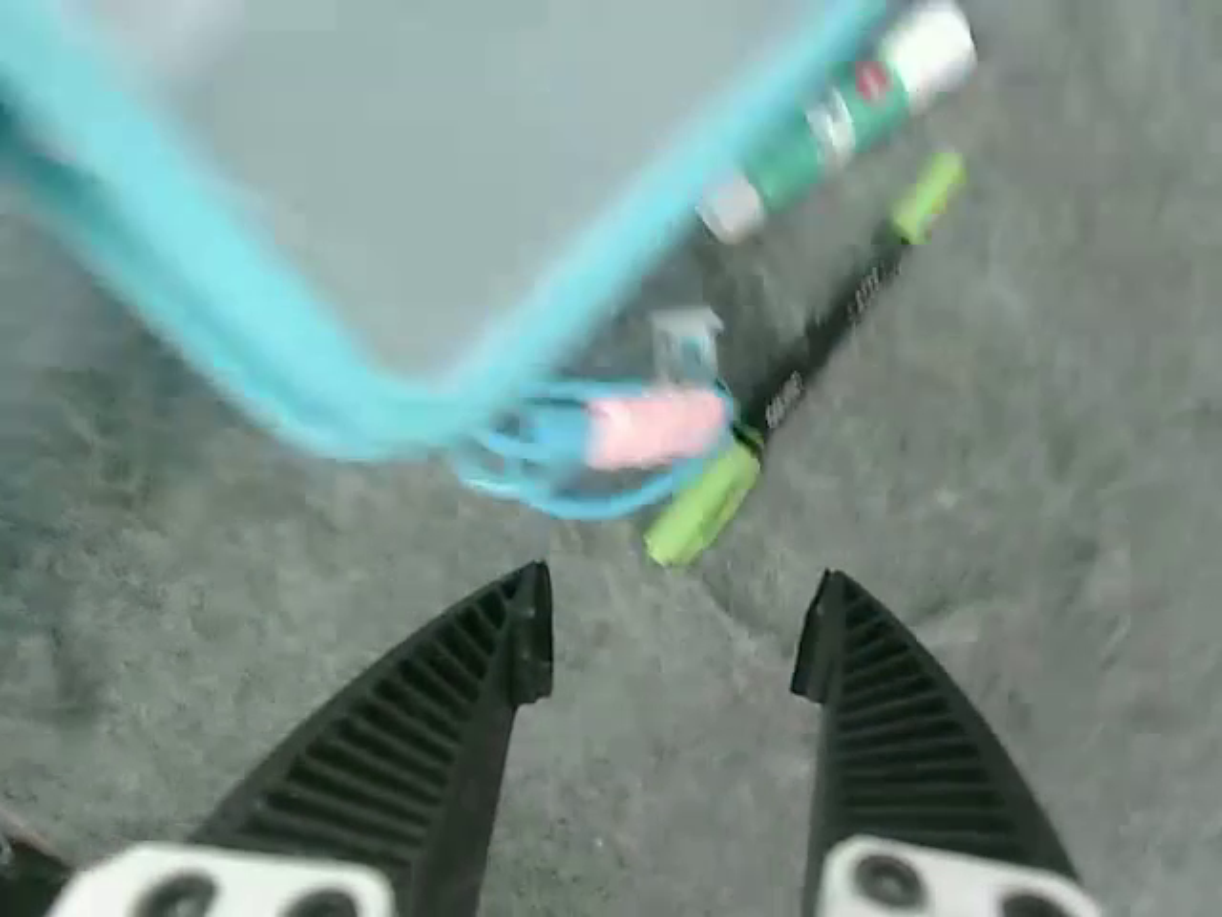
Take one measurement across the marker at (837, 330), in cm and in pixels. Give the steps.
True size ≈ 14.5 cm
Opposite edges: (660, 562), (963, 166)
Size in pixels = √((963 - 660)² + (562 - 166)²) = 499 px
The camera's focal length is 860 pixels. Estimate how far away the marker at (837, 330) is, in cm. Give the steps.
Depth = focal length · true size / size in pixels = 860 · 14.5 / 499 = 25.0 cm
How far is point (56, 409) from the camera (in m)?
0.239
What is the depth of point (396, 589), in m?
0.252
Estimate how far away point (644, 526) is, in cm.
25.4
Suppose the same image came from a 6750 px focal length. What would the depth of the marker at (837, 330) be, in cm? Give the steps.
Depth = focal length · true size / size in pixels = 6750 · 14.5 / 499 = 196.1 cm
